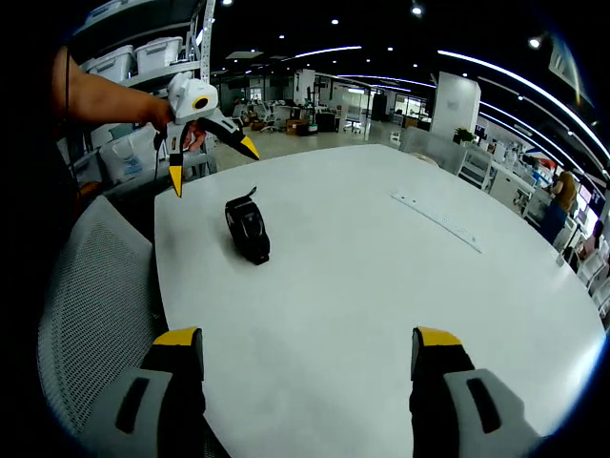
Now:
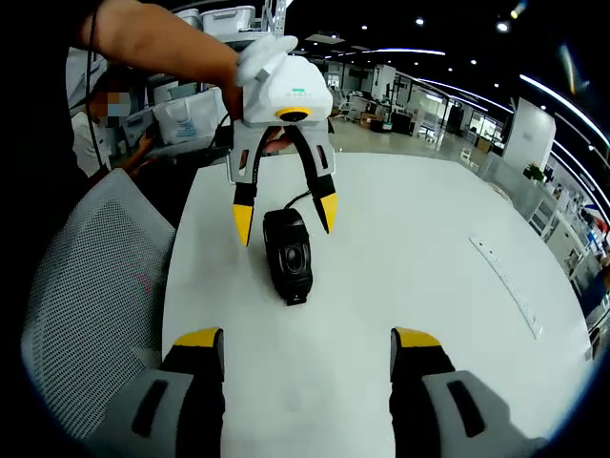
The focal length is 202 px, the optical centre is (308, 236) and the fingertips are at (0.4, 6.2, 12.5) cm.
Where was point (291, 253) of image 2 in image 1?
[249, 218]
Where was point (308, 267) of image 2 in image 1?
[263, 232]
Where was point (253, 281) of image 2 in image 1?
[225, 260]
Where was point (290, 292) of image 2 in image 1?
[255, 253]
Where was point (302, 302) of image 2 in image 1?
[266, 260]
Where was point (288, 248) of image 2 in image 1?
[247, 215]
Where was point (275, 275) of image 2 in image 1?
[241, 245]
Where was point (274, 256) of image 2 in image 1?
[238, 230]
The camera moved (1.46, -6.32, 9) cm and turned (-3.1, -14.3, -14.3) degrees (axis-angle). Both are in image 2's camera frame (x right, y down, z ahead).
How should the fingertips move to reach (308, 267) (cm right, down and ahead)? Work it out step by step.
In image 1: (263, 232)
Lens distortion: small
Without the rotation = (263, 232) rotated by (3.1, 14.3, 14.3) degrees = (317, 217)
Disparity in y = 217 − 267 = -50 px
Pixels from centre = 217 − 236 = -19 px
Depth = (focal length × move down − pixels from centre × move ahead) ÷ disparity = (202 × (-6.32) − (-19) × 9) ÷ (-50) = (-1276.64 − (-171)) ÷ (-50) = -1105.64 ÷ (-50) = 22.1 cm
Right of the camera = (x − centre x) × depth ÷ focal length = (308 − 308) × 22.1 ÷ 202 = 0.0 cm
Down from the camera = (y − centre y) × depth ÷ focal length = (267 − 236) × 22.1 ÷ 202 = 3.4 cm
From the fingertips = (right, down, depth) − fingertips = (0.0, 3.4, 22.1) − (0.4, 6.2, 12.5) = (-0.4, -2.8, 9.6) cm
Between the fingers? no
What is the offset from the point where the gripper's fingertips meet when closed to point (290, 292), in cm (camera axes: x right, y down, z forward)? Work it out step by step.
In image 1: (255, 253)
Lens distortion: small
Without the rotation = (255, 253) rotated by (3.1, 14.3, 14.3) degrees = (305, 235)
Disparity in y = 235 − 292 = -57 px
Pixels from centre = 235 − 236 = -1 px
Depth = (focal length × move down − pixels from centre × move ahead) ÷ disparity = (202 × (-6.32) − (-1) × 9) ÷ (-57) = (-1276.64 − (-9)) ÷ (-57) = -1267.64 ÷ (-57) = 22.2 cm
Right of the camera ≈ -2.0 cm
Down from the camera ≈ 6.4 cm
From the fingertips = (right, down, depth) − fingertips = (-2.0, 6.4, 22.2) − (0.4, 6.2, 12.5) = (-2.4, 0.2, 9.7) cm
Between the fingers? no
